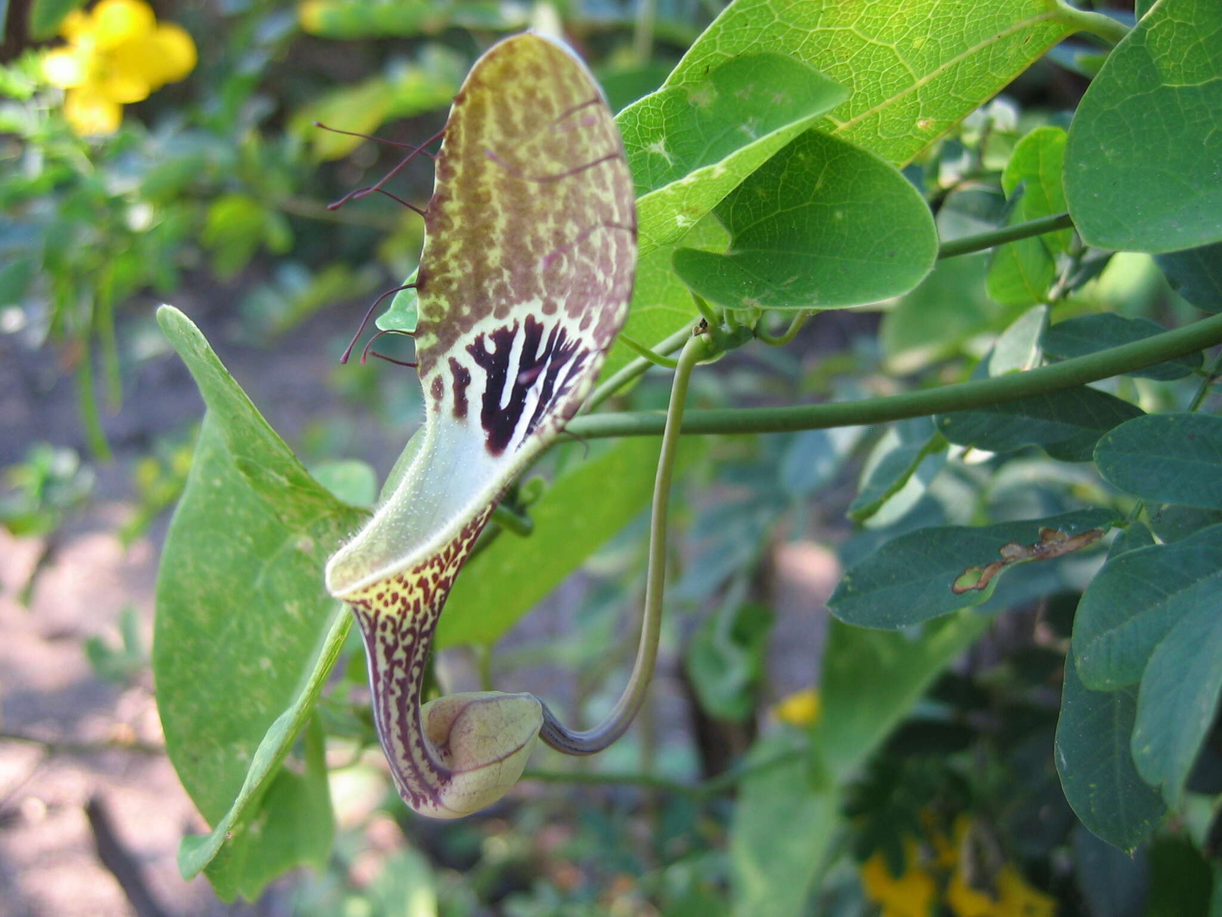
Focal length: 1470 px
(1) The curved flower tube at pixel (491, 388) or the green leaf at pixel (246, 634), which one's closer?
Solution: The curved flower tube is closer.
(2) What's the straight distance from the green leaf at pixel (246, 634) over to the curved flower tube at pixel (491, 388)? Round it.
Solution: Around 5 cm, point to point.
